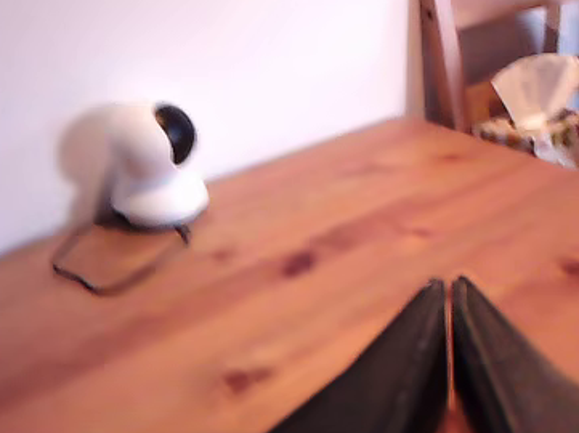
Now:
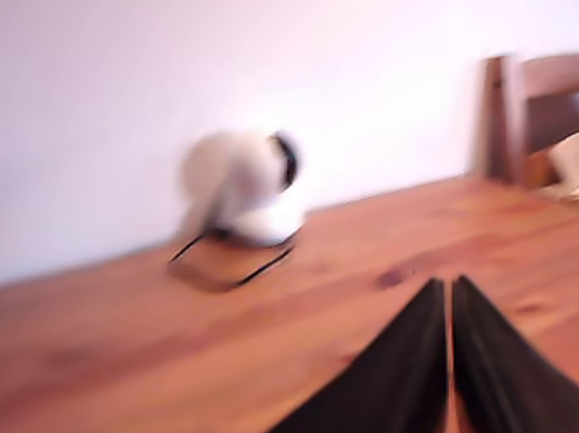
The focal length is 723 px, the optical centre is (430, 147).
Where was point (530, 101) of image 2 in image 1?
[464, 32]
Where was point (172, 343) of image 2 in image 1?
[40, 375]
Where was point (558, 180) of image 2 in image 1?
[501, 112]
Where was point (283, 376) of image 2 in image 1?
[161, 412]
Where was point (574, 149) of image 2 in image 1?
[516, 79]
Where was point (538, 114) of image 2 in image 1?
[474, 44]
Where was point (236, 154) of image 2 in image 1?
[118, 134]
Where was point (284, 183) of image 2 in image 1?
[175, 160]
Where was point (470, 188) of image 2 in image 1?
[403, 133]
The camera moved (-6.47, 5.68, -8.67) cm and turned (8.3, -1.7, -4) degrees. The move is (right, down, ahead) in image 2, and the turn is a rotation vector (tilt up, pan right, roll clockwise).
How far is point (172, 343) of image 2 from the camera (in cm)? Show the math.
Same point in image 1: (40, 375)
Lens distortion: small
Corrected for the turn = (40, 375) rotated by (-8.3, 1.7, 4) degrees = (27, 463)
Parallax in x = 27 - 172 = -145 px
Pixels from centre = 27 - 430 = -403 px
Depth = (focal length × move right - pixels from centre × move ahead) / parallax = (723 × (-6.47) - (-403) × (-8.67)) / (-145) = (-4677.81 - 3494.01) / (-145) = -8171.82 / (-145) = 56.4 cm
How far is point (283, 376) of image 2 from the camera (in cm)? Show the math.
Same point in image 1: (161, 412)
Lens distortion: small
Corrected for the turn = (161, 412) rotated by (-8.3, 1.7, 4) degrees = (146, 514)
Parallax in y = 514 - 376 = 138 px
Pixels from centre = 514 - 147 = 367 px
Depth = (focal length × move down - pixels from centre × move ahead) / parallax = (723 × 5.68 - 367 × (-8.67)) / 138 = (4106.64 - (-3181.89)) / 138 = 7288.53 / 138 = 52.8 cm
